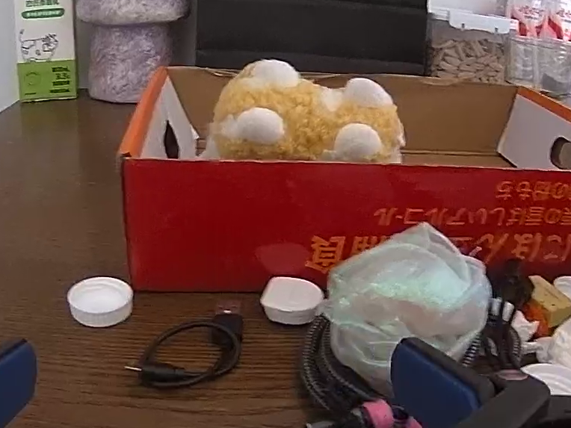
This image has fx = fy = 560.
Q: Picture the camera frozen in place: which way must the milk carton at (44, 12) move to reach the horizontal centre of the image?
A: right
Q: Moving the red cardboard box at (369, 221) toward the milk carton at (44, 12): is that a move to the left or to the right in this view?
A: left
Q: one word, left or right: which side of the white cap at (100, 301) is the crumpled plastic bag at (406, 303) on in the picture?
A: right
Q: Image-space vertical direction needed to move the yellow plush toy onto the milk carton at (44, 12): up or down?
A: up
